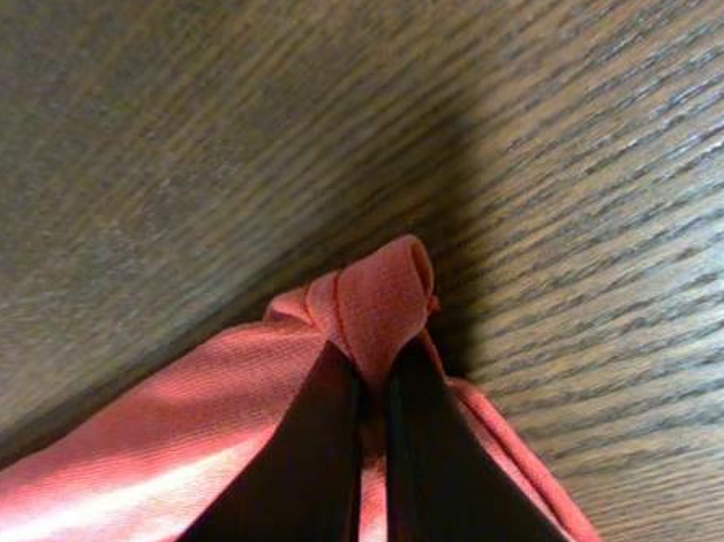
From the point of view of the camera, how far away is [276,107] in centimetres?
9.6

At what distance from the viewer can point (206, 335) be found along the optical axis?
0.119 m

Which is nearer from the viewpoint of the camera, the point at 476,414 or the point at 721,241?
the point at 721,241

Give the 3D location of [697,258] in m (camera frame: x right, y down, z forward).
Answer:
(0.053, -0.002, 0.081)

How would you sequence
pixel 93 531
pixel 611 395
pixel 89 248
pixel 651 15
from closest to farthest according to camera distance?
1. pixel 651 15
2. pixel 611 395
3. pixel 89 248
4. pixel 93 531

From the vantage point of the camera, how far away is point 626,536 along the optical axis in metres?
0.102

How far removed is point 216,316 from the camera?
117 millimetres

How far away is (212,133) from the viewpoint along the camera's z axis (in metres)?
0.102

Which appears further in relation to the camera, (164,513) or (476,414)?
(164,513)

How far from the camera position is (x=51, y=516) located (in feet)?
0.480

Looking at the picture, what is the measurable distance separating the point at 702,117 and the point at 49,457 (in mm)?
170

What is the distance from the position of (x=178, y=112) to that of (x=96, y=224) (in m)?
0.035

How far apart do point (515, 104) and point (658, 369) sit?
5.2cm

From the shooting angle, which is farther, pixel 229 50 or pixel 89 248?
pixel 89 248

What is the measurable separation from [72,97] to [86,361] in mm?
65

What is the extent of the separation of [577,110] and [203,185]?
0.071 metres

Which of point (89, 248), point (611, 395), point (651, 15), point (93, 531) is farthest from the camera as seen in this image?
point (93, 531)

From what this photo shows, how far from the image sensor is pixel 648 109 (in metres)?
0.077

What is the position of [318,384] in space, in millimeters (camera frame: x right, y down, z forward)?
(-7, 17, 80)

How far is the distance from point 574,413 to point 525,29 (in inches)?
2.65

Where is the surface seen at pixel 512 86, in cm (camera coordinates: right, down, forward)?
(2.4, -2.9, 8.2)

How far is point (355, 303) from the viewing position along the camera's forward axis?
9.2 centimetres

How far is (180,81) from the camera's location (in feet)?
0.329
